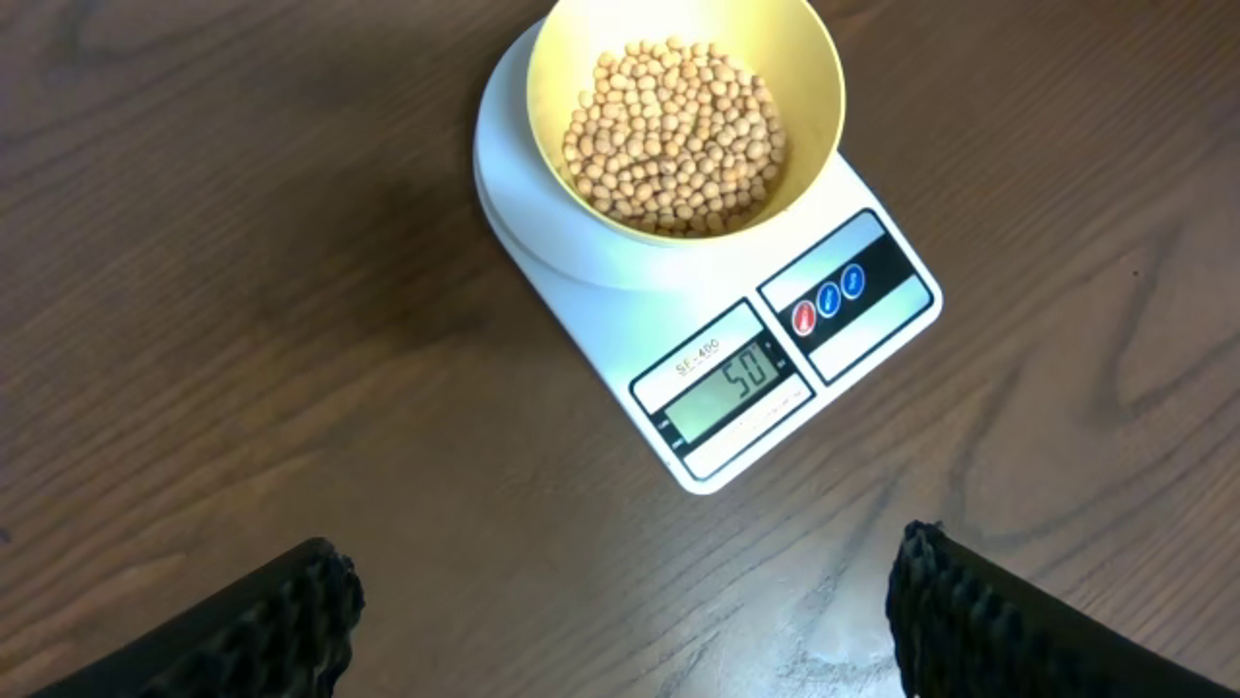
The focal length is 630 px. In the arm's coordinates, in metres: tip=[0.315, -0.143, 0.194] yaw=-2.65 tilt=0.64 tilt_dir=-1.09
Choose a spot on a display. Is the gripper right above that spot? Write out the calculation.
Display: at (733, 384)
Spot straight below the gripper: (618, 501)
Error right in the picture ≈ 0.051 m
Error up in the picture ≈ 0.052 m
Picture right, in the arm's axes = (cos(yaw), sin(yaw)) = (cos(-2.65), sin(-2.65)) = (-0.882, -0.472)
Picture up, in the arm's axes = (-sin(yaw), cos(yaw)) = (0.472, -0.882)
Move = error right * picture right + error up * picture up = 0.051 * (-0.882, -0.472) + 0.052 * (0.472, -0.882) = (-0.020, -0.070) m
New position = tip + move = (0.315, -0.143) + (-0.020, -0.070) = (0.295, -0.213) m
Length of the move = sqrt((-0.020)^2 + (-0.070)^2) = 0.073 m
Lined up (within 0.02 m)? 0.073 >= 0.02, so no
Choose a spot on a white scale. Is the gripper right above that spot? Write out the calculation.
White scale: at (729, 330)
Spot straight below the gripper: (618, 501)
Error right in the picture ≈ 0.049 m
Error up in the picture ≈ 0.077 m
Picture right, in the arm's axes = (cos(yaw), sin(yaw)) = (cos(-2.65), sin(-2.65)) = (-0.882, -0.472)
Picture up, in the arm's axes = (-sin(yaw), cos(yaw)) = (0.472, -0.882)
Move = error right * picture right + error up * picture up = 0.049 * (-0.882, -0.472) + 0.077 * (0.472, -0.882) = (-0.007, -0.091) m
New position = tip + move = (0.315, -0.143) + (-0.007, -0.091) = (0.308, -0.234) m
Length of the move = sqrt((-0.007)^2 + (-0.091)^2) = 0.091 m
Lined up (within 0.02 m)? 0.091 >= 0.02, so no
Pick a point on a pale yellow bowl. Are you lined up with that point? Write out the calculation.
Pale yellow bowl: at (768, 31)
Spot straight below the gripper: (618, 501)
Error right in the picture ≈ 0.059 m
Error up in the picture ≈ 0.192 m
Picture right, in the arm's axes = (cos(yaw), sin(yaw)) = (cos(-2.65), sin(-2.65)) = (-0.882, -0.472)
Picture up, in the arm's axes = (-sin(yaw), cos(yaw)) = (0.472, -0.882)
Move = error right * picture right + error up * picture up = 0.059 * (-0.882, -0.472) + 0.192 * (0.472, -0.882) = (0.039, -0.197) m
New position = tip + move = (0.315, -0.143) + (0.039, -0.197) = (0.354, -0.340) m
Length of the move = sqrt(0.039^2 + (-0.197)^2) = 0.201 m
Lined up (within 0.02 m)? 0.201 >= 0.02, so no
